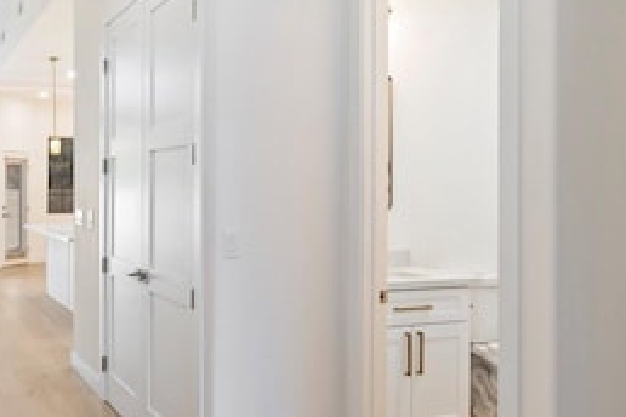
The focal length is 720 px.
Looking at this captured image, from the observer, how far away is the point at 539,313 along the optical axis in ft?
7.57

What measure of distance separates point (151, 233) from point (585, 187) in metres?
2.12

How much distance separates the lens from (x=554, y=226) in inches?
89.7

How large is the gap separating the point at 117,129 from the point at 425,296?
6.46 feet

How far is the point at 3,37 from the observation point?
905 centimetres

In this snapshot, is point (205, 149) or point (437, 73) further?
point (437, 73)

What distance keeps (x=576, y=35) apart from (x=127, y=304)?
8.99 feet

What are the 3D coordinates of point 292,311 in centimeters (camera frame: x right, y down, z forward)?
(-11, 44, 309)

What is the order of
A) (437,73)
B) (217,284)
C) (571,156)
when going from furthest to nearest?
(437,73) > (217,284) > (571,156)

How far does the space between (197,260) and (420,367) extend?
139 centimetres

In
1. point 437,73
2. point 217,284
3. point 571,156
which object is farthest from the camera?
point 437,73

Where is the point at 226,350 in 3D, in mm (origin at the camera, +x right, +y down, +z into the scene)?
(-370, 582, 2933)

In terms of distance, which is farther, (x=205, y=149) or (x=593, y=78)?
(x=205, y=149)

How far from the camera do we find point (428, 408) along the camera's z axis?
12.5 ft

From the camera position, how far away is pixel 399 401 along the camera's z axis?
372cm

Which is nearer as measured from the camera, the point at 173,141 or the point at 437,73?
the point at 173,141

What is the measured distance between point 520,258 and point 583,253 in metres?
0.17

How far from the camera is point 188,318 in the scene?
127 inches

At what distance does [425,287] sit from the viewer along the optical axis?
12.5ft

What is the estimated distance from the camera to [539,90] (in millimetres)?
2311

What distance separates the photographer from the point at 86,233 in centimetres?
488

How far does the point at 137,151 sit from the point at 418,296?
1660 millimetres

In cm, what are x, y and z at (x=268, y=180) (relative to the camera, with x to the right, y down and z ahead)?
(-21, -12, 303)
